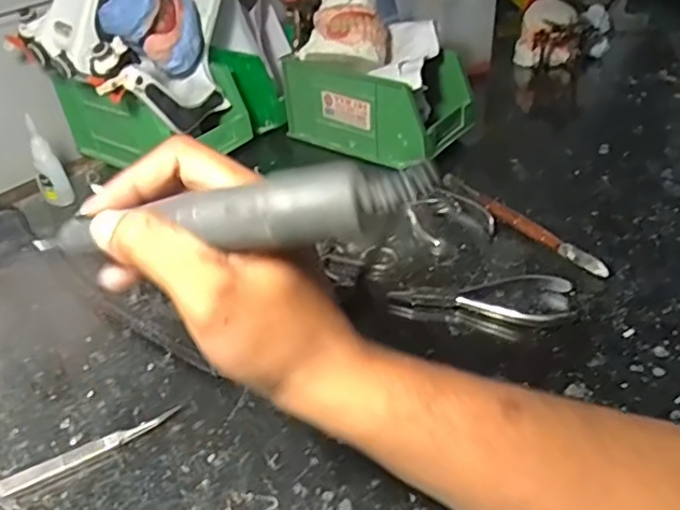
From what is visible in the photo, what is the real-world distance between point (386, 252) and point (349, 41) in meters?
0.216

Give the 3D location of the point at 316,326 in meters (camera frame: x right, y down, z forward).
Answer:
(-0.010, 0.030, 0.260)

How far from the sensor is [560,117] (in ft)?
2.639

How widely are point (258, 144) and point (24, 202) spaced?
23.6cm

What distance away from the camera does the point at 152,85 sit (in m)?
0.518

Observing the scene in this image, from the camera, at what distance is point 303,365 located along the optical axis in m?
0.258

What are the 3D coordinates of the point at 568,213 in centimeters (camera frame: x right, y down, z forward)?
(19.4, -3.5, 53.5)

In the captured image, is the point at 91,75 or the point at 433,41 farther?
the point at 433,41

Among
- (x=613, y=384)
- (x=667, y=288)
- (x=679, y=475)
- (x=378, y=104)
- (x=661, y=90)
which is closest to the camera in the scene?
(x=679, y=475)

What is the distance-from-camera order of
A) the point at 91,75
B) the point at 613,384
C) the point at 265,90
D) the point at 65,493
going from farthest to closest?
the point at 265,90 > the point at 91,75 > the point at 613,384 > the point at 65,493

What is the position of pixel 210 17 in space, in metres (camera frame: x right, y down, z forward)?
(-0.127, -0.232, 0.615)

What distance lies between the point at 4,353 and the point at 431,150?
0.390 metres

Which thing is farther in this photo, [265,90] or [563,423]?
[265,90]

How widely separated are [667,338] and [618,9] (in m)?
1.185

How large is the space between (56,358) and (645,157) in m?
0.542

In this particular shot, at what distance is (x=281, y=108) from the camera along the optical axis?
2.161ft

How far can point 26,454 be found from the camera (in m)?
0.365

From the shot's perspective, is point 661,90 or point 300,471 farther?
point 661,90

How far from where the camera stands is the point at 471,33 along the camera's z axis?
2.512ft

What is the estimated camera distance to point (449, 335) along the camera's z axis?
0.424 m

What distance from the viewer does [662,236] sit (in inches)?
19.53

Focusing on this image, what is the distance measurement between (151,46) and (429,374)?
1.418ft

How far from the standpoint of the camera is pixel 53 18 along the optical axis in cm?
52.5
